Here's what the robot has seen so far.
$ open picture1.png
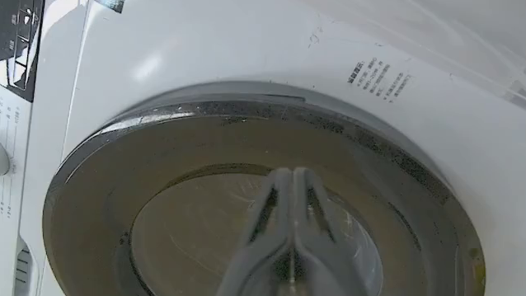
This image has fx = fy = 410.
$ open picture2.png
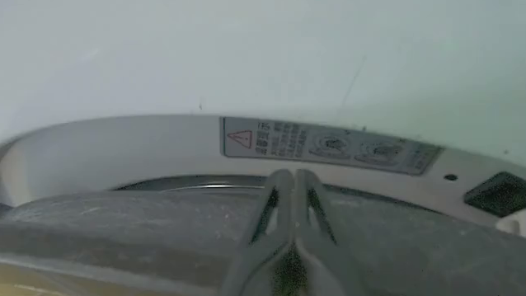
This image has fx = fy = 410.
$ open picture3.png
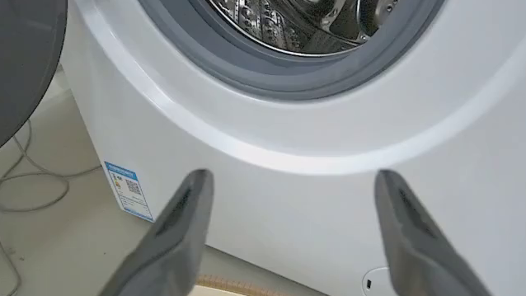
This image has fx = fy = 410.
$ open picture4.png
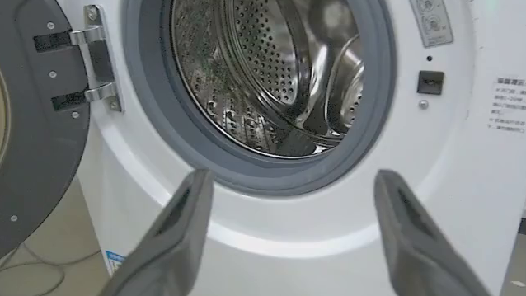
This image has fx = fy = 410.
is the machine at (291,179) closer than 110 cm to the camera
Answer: yes
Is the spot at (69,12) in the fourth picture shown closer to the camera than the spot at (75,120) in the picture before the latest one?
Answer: yes
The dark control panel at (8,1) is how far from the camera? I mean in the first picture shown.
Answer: 37.4 cm
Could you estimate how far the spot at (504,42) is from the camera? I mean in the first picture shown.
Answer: 77.1 cm
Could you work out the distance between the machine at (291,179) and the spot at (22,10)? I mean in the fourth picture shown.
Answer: 35.5 cm
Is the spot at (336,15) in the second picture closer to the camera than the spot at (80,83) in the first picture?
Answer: yes
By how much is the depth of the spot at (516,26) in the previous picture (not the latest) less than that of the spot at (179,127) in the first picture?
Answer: 7.3 cm
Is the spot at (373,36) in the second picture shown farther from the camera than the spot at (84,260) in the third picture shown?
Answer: no
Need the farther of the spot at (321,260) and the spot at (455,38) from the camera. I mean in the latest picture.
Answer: the spot at (321,260)
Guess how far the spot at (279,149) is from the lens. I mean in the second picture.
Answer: 15.8 cm
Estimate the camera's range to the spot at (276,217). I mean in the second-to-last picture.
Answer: 50.0 cm
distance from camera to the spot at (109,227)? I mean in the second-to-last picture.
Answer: 73.5 cm
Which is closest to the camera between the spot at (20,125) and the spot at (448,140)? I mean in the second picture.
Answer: the spot at (448,140)
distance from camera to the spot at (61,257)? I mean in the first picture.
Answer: 46.3 cm
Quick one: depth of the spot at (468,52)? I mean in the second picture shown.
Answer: 8.4 cm
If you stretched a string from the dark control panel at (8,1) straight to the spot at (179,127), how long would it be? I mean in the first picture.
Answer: 19.7 cm
